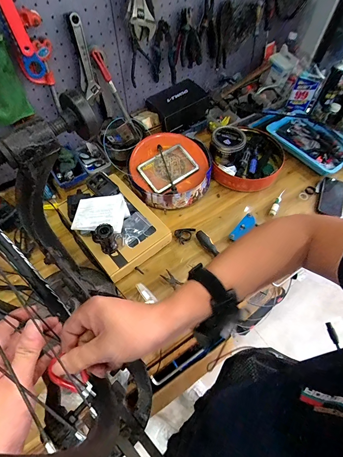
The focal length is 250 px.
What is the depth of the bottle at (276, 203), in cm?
85.7
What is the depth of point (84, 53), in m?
0.70
